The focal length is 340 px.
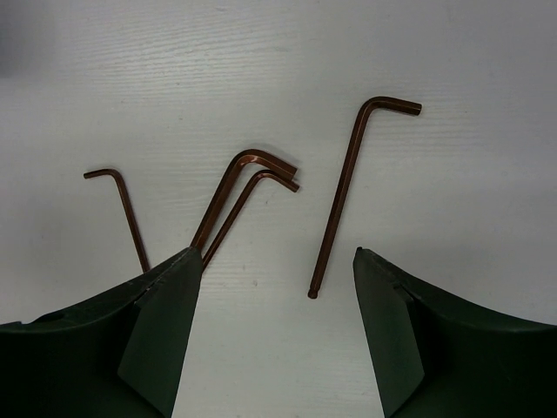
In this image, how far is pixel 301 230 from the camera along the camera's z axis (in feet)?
0.86

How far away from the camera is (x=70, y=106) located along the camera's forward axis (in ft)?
0.88

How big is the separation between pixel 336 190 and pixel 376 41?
104mm

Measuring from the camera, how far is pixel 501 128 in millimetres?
227

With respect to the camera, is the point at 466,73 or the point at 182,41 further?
the point at 182,41

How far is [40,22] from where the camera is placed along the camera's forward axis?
0.26 metres

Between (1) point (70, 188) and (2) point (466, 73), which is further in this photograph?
(1) point (70, 188)

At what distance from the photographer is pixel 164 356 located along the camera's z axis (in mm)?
103

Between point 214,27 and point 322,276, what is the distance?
0.649 ft

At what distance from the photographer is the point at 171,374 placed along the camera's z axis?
11.1cm

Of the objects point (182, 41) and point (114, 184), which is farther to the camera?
point (114, 184)

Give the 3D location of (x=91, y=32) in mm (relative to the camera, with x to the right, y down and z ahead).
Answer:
(-137, -130, 253)

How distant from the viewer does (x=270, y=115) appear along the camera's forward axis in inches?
9.72

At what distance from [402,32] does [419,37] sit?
12 mm

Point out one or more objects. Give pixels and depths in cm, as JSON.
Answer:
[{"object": "thin single key", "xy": [129, 218], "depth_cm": 27.9}, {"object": "longest key", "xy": [341, 191], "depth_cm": 24.6}]

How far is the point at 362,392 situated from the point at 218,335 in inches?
5.13

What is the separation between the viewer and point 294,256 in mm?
267

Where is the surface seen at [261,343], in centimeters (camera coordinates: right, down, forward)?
(-1.2, 11.5, 28.9)
